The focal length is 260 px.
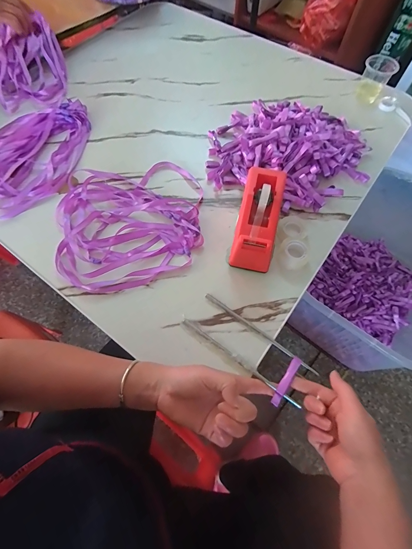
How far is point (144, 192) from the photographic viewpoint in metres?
0.47

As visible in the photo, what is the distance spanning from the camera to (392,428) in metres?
0.96

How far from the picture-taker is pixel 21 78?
61.8 cm

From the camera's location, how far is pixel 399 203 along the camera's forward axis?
128.7cm

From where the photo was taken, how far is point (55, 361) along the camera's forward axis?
29.6cm

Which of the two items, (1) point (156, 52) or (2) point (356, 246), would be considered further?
(2) point (356, 246)

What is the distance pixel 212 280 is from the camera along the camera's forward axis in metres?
0.40

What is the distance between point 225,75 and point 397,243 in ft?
3.84

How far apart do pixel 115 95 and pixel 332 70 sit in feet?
1.72

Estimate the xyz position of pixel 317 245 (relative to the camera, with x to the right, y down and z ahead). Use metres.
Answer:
(0.178, -0.047, 0.422)

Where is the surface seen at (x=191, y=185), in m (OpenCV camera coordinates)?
(-0.028, -0.164, 0.486)

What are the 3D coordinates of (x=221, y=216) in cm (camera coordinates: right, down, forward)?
(2.7, -10.0, 45.7)

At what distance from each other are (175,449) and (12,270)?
3.498 ft

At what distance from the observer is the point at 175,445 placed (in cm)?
92.6

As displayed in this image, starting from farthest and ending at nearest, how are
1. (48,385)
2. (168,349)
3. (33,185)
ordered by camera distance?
(33,185)
(168,349)
(48,385)

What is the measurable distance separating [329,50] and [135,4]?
1017 mm

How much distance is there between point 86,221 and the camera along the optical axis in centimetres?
43.9

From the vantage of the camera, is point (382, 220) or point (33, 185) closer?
point (33, 185)

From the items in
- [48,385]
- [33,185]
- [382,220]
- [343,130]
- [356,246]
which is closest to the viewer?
[48,385]

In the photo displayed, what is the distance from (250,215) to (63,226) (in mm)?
303

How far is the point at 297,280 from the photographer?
15.99 inches

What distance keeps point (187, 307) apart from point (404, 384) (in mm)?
1111
